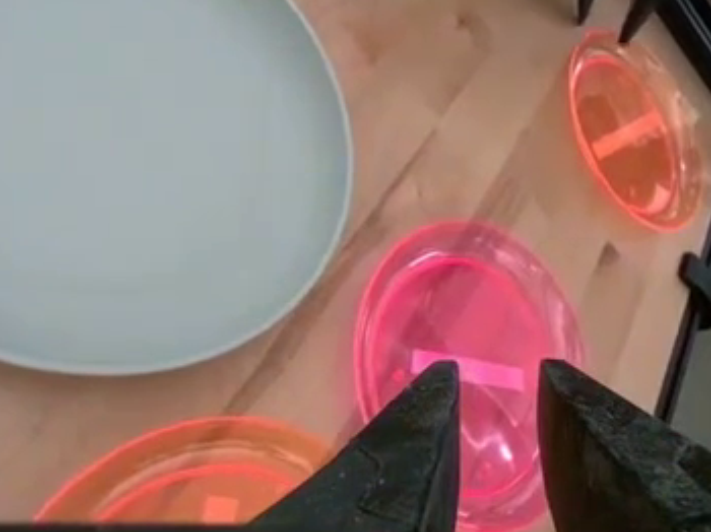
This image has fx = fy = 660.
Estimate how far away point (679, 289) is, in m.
0.485
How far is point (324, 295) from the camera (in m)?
0.294
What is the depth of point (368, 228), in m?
0.319
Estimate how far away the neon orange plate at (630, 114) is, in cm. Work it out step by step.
Physical size ~ 15.5 cm
Edge pixels: (579, 44), (689, 215)
Apparent size = sqrt((689 - 579)**2 + (215 - 44)**2) = 203 px
Distance = focal length * physical size / apparent size = 660 * 15.5 / 203 = 50.4 cm
